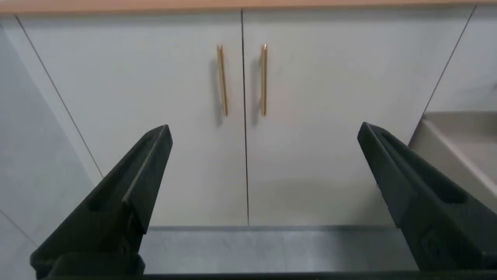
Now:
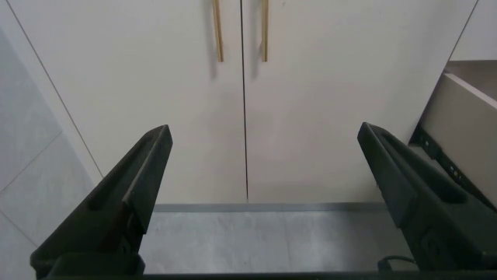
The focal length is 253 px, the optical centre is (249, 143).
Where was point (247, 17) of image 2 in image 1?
[248, 78]
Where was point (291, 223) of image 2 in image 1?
[288, 242]
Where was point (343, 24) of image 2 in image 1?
[332, 84]
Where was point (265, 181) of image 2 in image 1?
[265, 207]
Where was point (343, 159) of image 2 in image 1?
[335, 189]
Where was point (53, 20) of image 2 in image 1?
[79, 81]
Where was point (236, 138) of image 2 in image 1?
[238, 173]
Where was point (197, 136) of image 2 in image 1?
[203, 171]
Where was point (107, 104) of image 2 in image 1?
[123, 145]
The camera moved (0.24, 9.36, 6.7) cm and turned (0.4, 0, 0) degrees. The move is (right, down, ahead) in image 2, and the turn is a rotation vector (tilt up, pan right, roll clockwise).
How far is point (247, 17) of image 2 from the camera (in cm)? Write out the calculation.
Same point in image 1: (248, 78)
Lens distortion: small
Corrected for the turn = (248, 78) rotated by (-0.4, 0, 0) degrees = (248, 80)
Disparity in y = 80 - 17 = 63 px
Pixels from centre = 80 - 143 = -63 px
Depth = (focal length * move down - pixels from centre * move ahead) / disparity = (253 * 9.36 - (-63) * 6.7) / 63 = (2368.08 - (-422.1)) / 63 = 2790.18 / 63 = 44.3 cm
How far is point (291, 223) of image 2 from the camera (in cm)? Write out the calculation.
Same point in image 1: (288, 242)
Lens distortion: small
Corrected for the turn = (288, 242) rotated by (-0.4, 0, 0) degrees = (288, 244)
Disparity in y = 244 - 223 = 21 px
Pixels from centre = 244 - 143 = 101 px
Depth = (focal length * move down - pixels from centre * move ahead) / disparity = (253 * 9.36 - 101 * 6.7) / 21 = (2368.08 - 676.7) / 21 = 1691.38 / 21 = 80.5 cm
